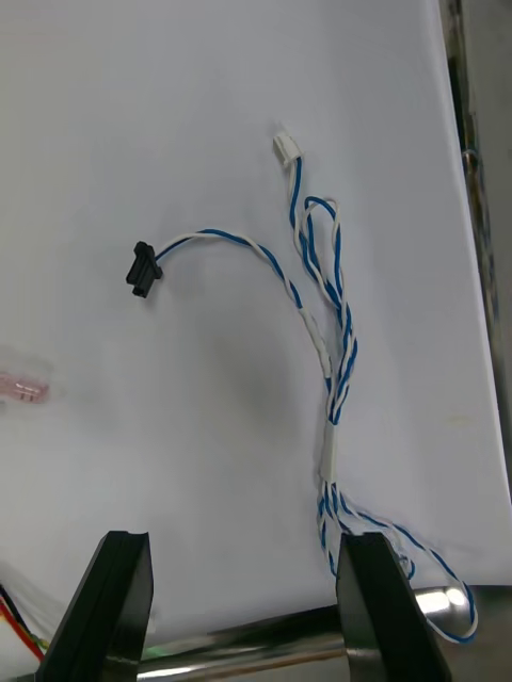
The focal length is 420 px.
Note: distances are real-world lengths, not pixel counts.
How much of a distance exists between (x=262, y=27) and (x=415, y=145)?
0.047 m

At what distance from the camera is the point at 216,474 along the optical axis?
137mm

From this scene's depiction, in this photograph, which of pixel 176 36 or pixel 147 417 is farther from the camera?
pixel 147 417

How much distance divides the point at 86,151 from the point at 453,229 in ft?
0.322

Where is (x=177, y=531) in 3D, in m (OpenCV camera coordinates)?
(-0.024, 0.066, 0.145)

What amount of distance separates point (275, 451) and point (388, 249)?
0.229 ft

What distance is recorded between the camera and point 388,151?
4.19 inches

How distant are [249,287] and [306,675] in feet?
0.460

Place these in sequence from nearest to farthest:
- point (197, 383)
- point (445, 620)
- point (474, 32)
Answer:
point (474, 32)
point (197, 383)
point (445, 620)

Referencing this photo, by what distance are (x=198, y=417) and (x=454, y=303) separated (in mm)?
82

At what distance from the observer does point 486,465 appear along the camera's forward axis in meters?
0.134

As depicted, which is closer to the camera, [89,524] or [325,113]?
[325,113]

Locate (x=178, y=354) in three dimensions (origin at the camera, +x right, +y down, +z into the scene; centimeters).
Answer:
(-2.0, 0.4, 12.4)

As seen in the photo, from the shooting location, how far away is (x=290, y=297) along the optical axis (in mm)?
119

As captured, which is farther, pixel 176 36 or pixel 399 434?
pixel 399 434

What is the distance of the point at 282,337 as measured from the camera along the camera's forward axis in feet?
0.401

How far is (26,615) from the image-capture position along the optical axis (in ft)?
0.520

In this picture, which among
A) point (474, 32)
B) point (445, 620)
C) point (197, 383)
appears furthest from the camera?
point (445, 620)

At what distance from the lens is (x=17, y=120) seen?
0.105 m

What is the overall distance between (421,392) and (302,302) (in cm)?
4.7

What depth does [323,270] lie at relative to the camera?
0.381 feet

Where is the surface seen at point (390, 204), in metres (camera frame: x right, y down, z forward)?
(0.038, -0.036, 0.110)

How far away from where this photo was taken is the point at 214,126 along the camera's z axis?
0.105 meters
